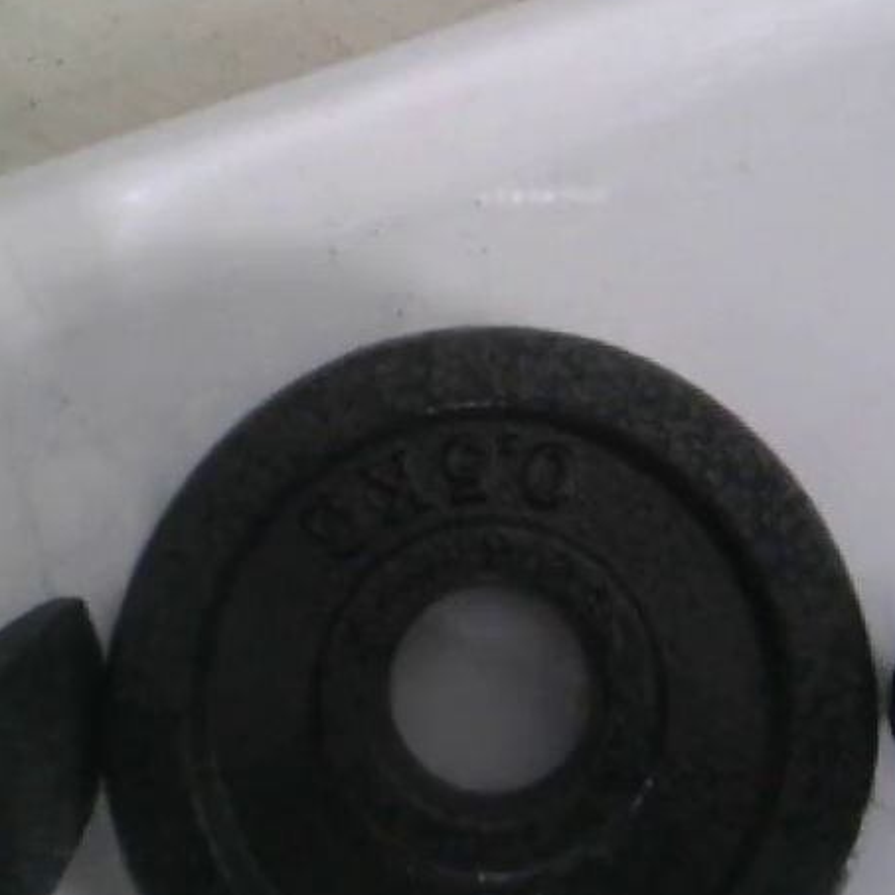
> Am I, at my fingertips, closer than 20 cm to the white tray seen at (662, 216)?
yes
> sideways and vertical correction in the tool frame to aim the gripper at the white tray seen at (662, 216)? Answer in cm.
2.1 to the right; 5.2 up
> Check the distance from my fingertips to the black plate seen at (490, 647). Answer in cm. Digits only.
0.5
